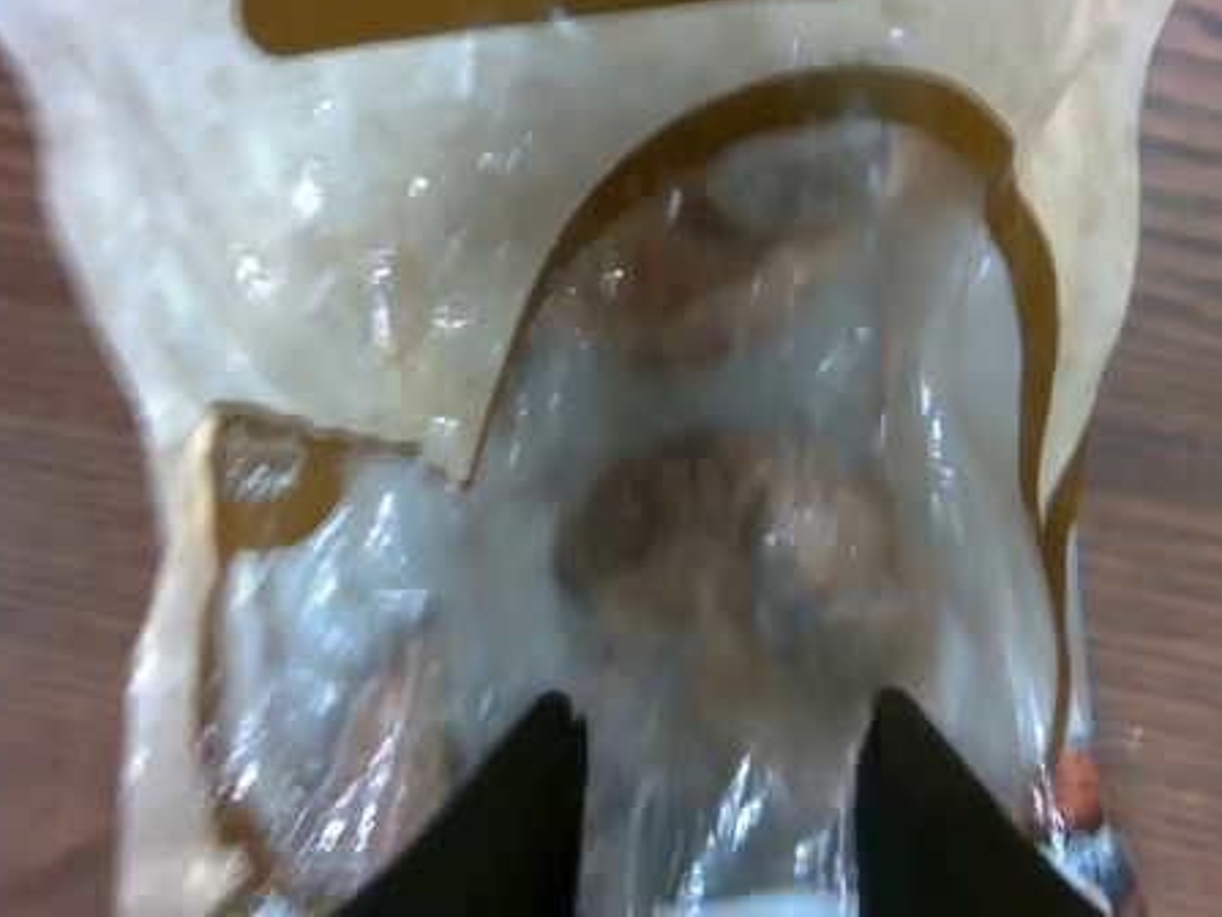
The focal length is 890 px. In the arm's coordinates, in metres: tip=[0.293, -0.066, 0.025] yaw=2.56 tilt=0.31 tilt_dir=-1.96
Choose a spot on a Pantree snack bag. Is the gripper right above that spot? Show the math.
Pantree snack bag: pixel (601, 238)
Where the gripper would land: (714, 643)
Offset right in the image ≈ -0.016 m
Offset up in the image ≈ 0.054 m
Image right, in the arm's axes = (cos(yaw), sin(yaw)) = (cos(2.56), sin(2.56)) = (-0.836, 0.549)
Image up, in the arm's axes = (-sin(yaw), cos(yaw)) = (-0.549, -0.836)
Move = offset right × image right + offset up × image up = -0.016 × (-0.836, 0.549) + 0.054 × (-0.549, -0.836) = (-0.016, -0.054) m
New position = tip + move = (0.293, -0.066) + (-0.016, -0.054) = (0.277, -0.120) m
Length of the move = √((-0.016)² + (-0.054)²) = 0.056 m
Lined up (within 0.02 m)? 0.056 ≥ 0.02, so no
